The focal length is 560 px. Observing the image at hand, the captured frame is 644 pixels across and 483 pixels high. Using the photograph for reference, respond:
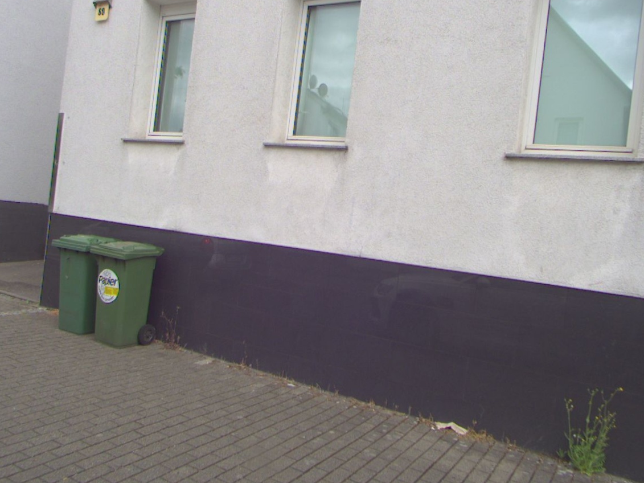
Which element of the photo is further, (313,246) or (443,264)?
(313,246)

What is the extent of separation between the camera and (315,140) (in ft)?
16.7

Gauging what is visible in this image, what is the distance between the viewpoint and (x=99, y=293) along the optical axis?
17.1 feet

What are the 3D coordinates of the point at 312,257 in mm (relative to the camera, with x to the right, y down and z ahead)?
(-85, 123, 4738)

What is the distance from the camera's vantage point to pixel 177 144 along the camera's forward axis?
5530 mm

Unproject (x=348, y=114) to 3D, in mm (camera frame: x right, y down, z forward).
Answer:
(236, -1085, 4964)

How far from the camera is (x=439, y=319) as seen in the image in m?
4.20

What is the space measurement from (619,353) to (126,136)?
193 inches

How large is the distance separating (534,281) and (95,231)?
4463 mm

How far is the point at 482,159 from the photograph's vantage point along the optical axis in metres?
4.14

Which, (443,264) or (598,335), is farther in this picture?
(443,264)

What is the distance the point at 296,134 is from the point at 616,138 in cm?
262

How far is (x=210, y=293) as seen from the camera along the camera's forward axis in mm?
5247

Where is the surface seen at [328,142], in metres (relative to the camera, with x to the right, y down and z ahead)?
(0.06, -0.86, 5.04)

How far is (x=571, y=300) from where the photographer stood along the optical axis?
3798 millimetres

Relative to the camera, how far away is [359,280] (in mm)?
4515

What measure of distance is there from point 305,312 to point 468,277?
1383mm

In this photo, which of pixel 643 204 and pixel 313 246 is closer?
pixel 643 204

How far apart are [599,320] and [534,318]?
1.32 ft

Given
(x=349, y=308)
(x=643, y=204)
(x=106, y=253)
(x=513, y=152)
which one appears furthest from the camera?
(x=106, y=253)

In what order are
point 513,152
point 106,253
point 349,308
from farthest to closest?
point 106,253, point 349,308, point 513,152

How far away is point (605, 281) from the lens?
3.72m

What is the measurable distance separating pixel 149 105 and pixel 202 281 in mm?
2124
